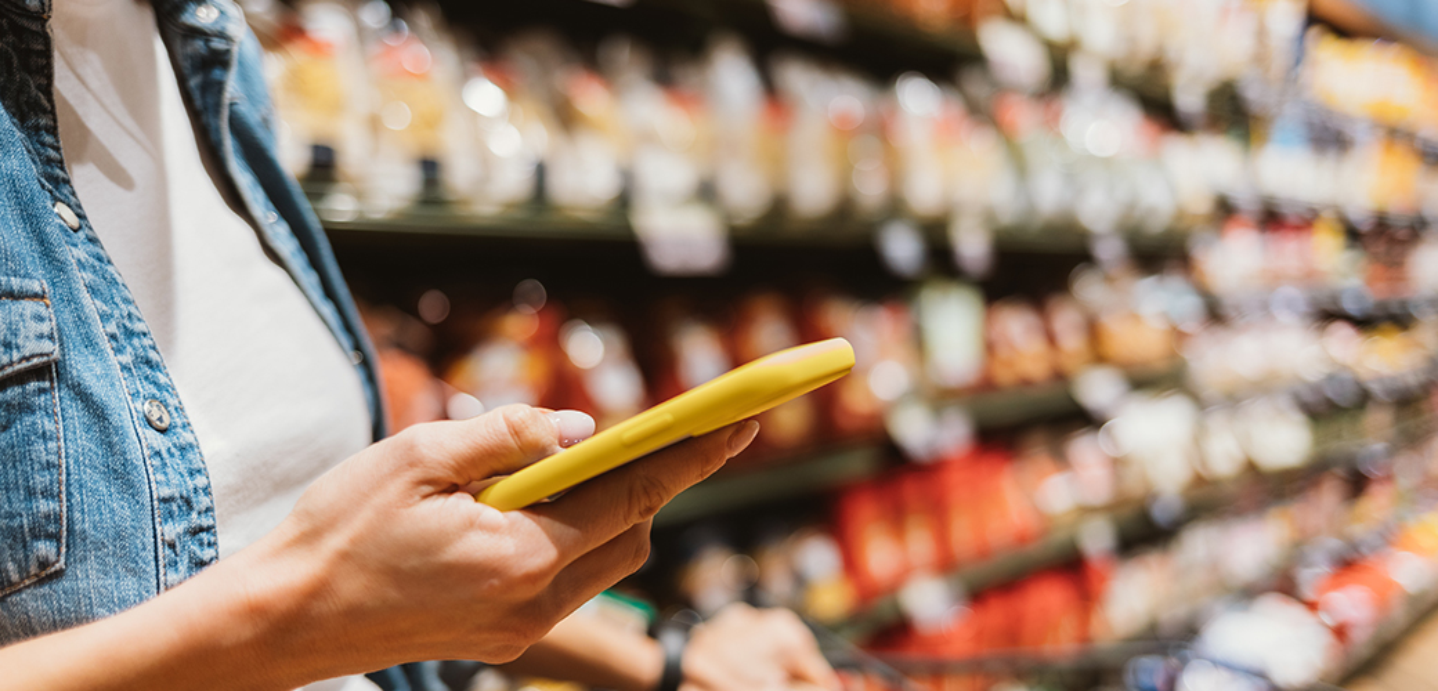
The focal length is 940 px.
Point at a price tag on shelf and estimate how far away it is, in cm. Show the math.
Pixel: (682, 239)
Edges: (631, 223), (727, 253)
Apparent size = sqrt((727 - 631)**2 + (253 - 223)**2) = 101 px
Physical size ~ 9.9 cm
Depth = focal length * physical size / apparent size = 940 * 9.9 / 101 = 92.1 cm
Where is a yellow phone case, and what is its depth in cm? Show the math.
Pixel: (679, 422)
Edges: (483, 502), (852, 350)
Apparent size = sqrt((852 - 483)**2 + (502 - 350)**2) = 399 px
Physical size ~ 14.1 cm
Depth = focal length * physical size / apparent size = 940 * 14.1 / 399 = 33.2 cm
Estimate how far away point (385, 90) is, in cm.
77.0
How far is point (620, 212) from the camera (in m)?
0.877
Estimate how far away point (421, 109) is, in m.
0.776
